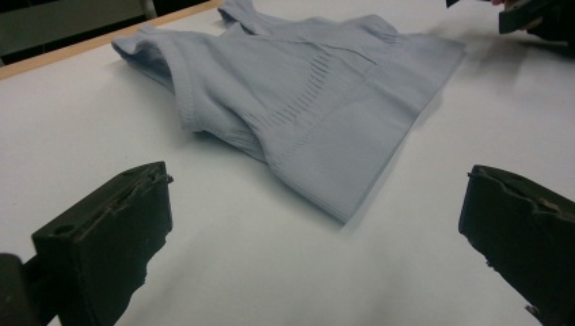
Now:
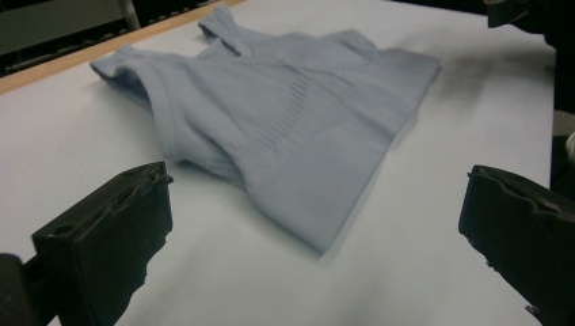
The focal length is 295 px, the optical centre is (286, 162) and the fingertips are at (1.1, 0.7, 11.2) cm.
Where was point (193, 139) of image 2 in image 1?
[212, 109]
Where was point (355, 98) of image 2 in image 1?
[378, 76]
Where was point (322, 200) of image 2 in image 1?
[343, 172]
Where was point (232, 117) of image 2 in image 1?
[252, 90]
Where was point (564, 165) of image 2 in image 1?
out of view
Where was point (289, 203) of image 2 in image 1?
[309, 173]
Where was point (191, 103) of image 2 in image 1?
[211, 75]
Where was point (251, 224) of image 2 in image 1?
[270, 194]
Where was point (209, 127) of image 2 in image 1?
[229, 97]
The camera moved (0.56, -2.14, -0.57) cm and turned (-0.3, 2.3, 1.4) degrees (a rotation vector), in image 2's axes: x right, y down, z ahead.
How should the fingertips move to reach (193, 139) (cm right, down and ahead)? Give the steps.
In image 1: (212, 109)
Lens distortion: small
Without the rotation = (212, 109) rotated by (0.3, -2.3, -1.4) degrees = (198, 109)
Parallax in y = 109 - 139 = -30 px
Pixels from centre = 109 - 162 = -53 px
Depth = (focal length × move down - pixels from centre × move ahead) / parallax = (295 × (-2.14) - (-53) × (-0.57)) / (-30) = (-631.3 - 30.21) / (-30) = -661.51 / (-30) = 22.1 cm
Right of the camera = (x - centre x) × depth / focal length = (193 - 286) × 22.1 / 295 = -7.0 cm
Down from the camera = (y - centre y) × depth / focal length = (139 - 162) × 22.1 / 295 = -1.7 cm
Offset = (right, down, depth) - fingertips = (-7.0, -1.7, 22.1) - (1.1, 0.7, 11.2) = (-8.1, -2.4, 10.9) cm
Would the fingertips close on that exact spot? no
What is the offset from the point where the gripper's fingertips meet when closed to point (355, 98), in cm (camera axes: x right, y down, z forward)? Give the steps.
In image 1: (378, 76)
Lens distortion: small
Without the rotation = (378, 76) rotated by (0.3, -2.3, -1.4) degrees = (363, 73)
Parallax in y = 73 - 98 = -25 px
Pixels from centre = 73 - 162 = -89 px
Depth = (focal length × move down - pixels from centre × move ahead) / parallax = (295 × (-2.14) - (-89) × (-0.57)) / (-25) = (-631.3 - 50.73) / (-25) = -682.03 / (-25) = 27.3 cm
Right of the camera = (x - centre x) × depth / focal length = (355 - 286) × 27.3 / 295 = 6.4 cm
Down from the camera = (y - centre y) × depth / focal length = (98 - 162) × 27.3 / 295 = -5.9 cm
Offset = (right, down, depth) - fingertips = (6.4, -5.9, 27.3) - (1.1, 0.7, 11.2) = (5.3, -6.6, 16.1) cm
Would the fingertips close on that exact spot? no
